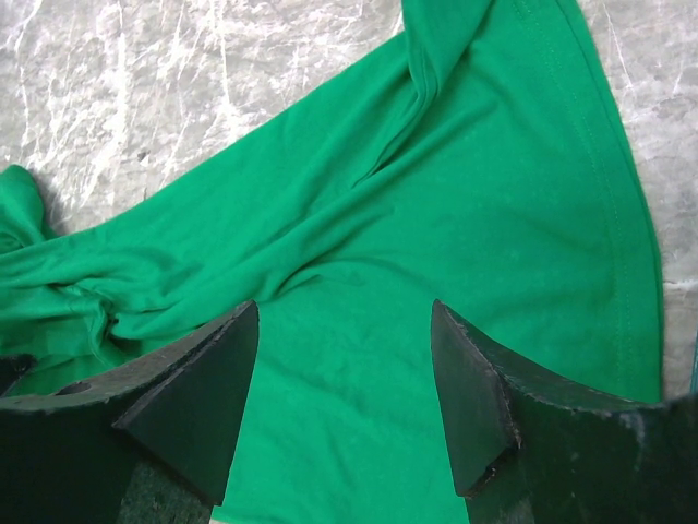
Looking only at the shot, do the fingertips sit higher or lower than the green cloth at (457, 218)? lower
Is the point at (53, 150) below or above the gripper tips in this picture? above
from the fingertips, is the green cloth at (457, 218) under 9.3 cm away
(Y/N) N
